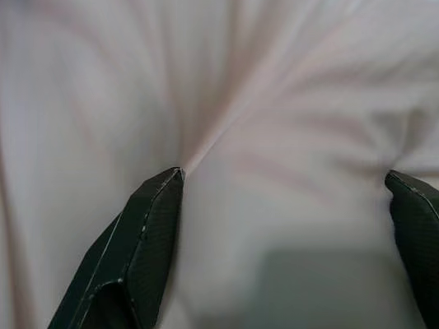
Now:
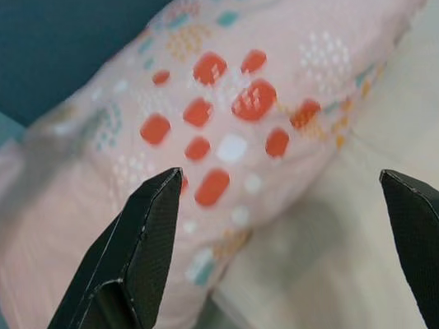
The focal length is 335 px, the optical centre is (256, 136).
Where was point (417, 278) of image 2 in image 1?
on the gripper
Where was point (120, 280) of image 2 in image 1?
on the gripper
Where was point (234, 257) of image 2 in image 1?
hidden
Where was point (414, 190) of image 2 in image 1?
on the gripper
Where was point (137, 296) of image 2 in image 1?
on the gripper
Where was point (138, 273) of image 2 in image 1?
on the gripper
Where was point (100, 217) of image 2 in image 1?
out of view
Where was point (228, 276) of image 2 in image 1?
hidden
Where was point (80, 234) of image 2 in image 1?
out of view
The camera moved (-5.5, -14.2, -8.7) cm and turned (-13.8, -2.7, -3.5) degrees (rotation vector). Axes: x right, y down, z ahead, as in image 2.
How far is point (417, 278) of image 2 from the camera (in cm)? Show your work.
Match in image 1: it moves with the camera, so can't triangulate
Depth by eye ≈ 8.8 cm
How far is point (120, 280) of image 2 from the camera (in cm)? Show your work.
Match in image 1: it moves with the camera, so can't triangulate
Depth by eye ≈ 6.5 cm
